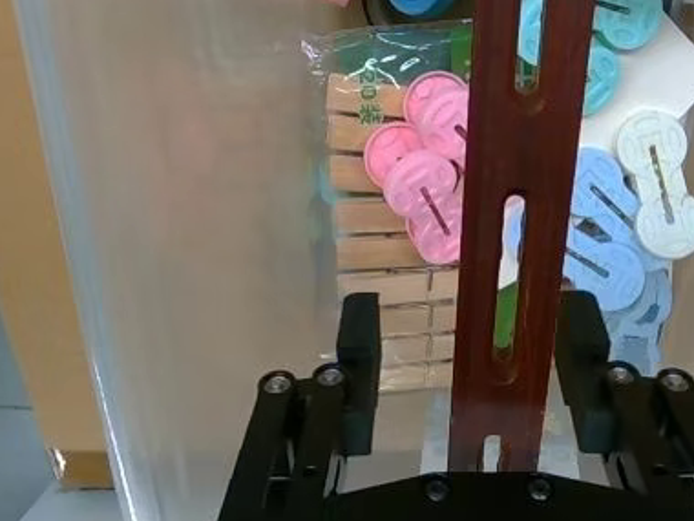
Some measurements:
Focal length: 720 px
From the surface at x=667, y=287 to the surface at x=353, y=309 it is 16 centimetres.
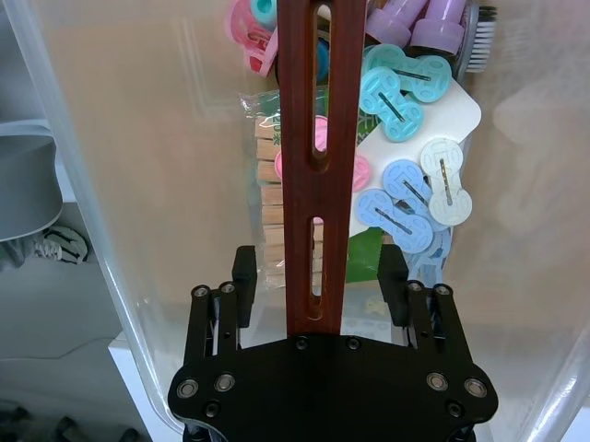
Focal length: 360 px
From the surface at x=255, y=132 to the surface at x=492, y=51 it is 15 centimetres.
